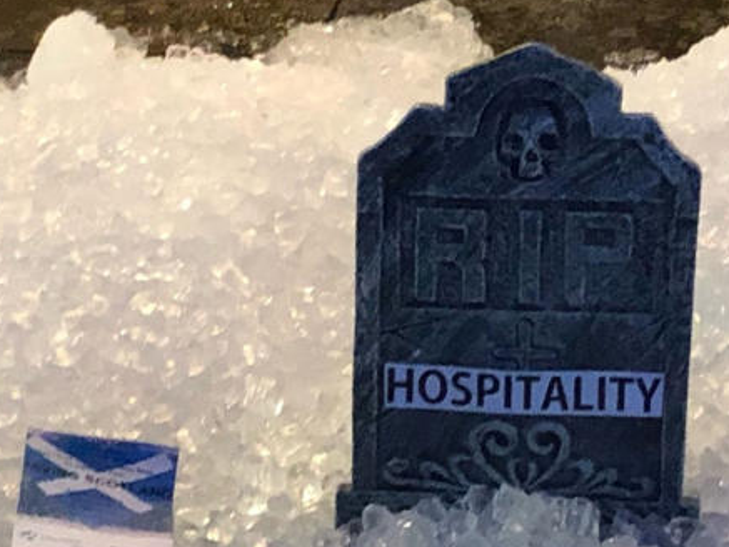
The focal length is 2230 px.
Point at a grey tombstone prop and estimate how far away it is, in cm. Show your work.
Pixel: (522, 296)
Endpoints: (509, 482), (539, 45)
Size in the image = sqrt((539 - 509)**2 + (482 - 45)**2) = 438 px
Actual size ~ 33.4 cm
Distance from the camera = focal length * actual size / size in the image = 2230 * 33.4 / 438 = 170.1 cm
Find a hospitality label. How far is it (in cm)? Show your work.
Pixel: (521, 392)
Endpoints: (381, 386), (661, 396)
Size in the image = sqrt((661 - 381)**2 + (396 - 386)**2) = 280 px
Actual size ~ 21.7 cm
Distance from the camera = focal length * actual size / size in the image = 2230 * 21.7 / 280 = 172.8 cm
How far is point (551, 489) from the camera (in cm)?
175.8
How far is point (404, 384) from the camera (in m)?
1.73
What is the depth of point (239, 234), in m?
2.05
